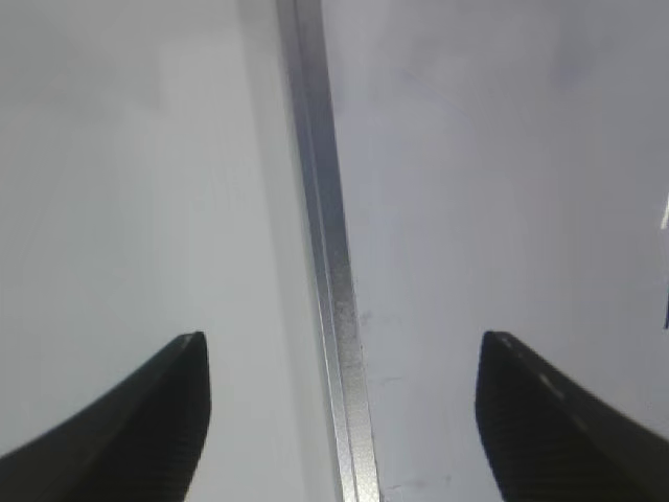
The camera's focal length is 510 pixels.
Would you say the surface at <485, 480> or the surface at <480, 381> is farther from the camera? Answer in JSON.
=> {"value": "surface at <485, 480>"}
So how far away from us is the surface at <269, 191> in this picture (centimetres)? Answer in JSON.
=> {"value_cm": 23}
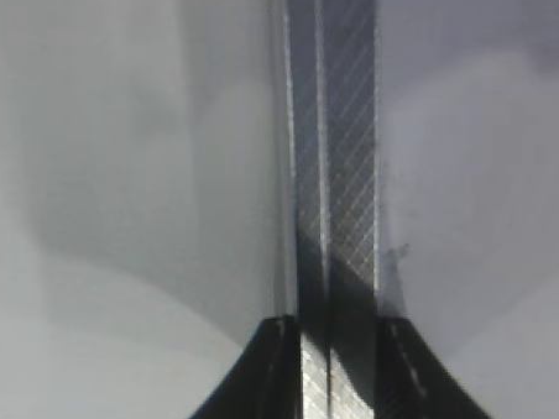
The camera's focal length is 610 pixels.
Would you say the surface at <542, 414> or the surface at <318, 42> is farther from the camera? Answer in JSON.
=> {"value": "surface at <542, 414>"}
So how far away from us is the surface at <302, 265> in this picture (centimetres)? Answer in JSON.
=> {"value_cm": 12}
